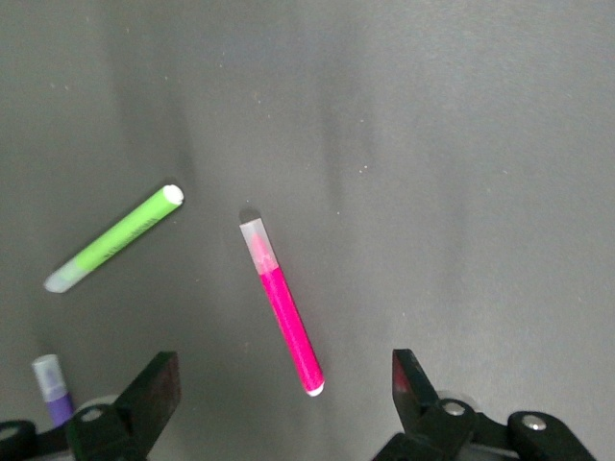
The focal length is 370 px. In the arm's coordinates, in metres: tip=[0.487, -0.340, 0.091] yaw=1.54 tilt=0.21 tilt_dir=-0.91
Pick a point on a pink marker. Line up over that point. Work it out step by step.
Pink marker: pixel (267, 268)
Going straight down, the gripper lands at: (317, 294)
Error right in the picture ~ -0.034 m
Error up in the picture ~ 0.019 m
Picture right, in the arm's axes = (cos(yaw), sin(yaw)) = (cos(1.54), sin(1.54)) = (0.031, 1.000)
Picture up, in the arm's axes = (-sin(yaw), cos(yaw)) = (-1.000, 0.031)
Move = error right * picture right + error up * picture up = -0.034 * (0.031, 1.000) + 0.019 * (-1.000, 0.031) = (-0.020, -0.033) m
New position = tip + move = (0.487, -0.340) + (-0.020, -0.033) = (0.467, -0.373) m
Length of the move = sqrt((-0.020)**2 + (-0.033)**2) = 0.039 m
Lined up before the move (within 0.02 m)? 0.039 >= 0.02, so no
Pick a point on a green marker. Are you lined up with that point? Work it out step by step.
Green marker: pixel (167, 199)
Going straight down, the gripper lands at: (317, 294)
Error right in the picture ~ -0.097 m
Error up in the picture ~ 0.068 m
Picture right, in the arm's axes = (cos(yaw), sin(yaw)) = (cos(1.54), sin(1.54)) = (0.031, 1.000)
Picture up, in the arm's axes = (-sin(yaw), cos(yaw)) = (-1.000, 0.031)
Move = error right * picture right + error up * picture up = -0.097 * (0.031, 1.000) + 0.068 * (-1.000, 0.031) = (-0.071, -0.095) m
New position = tip + move = (0.487, -0.340) + (-0.071, -0.095) = (0.416, -0.435) m
Length of the move = sqrt((-0.071)**2 + (-0.095)**2) = 0.119 m
Lined up (within 0.02 m)? 0.119 >= 0.02, so no
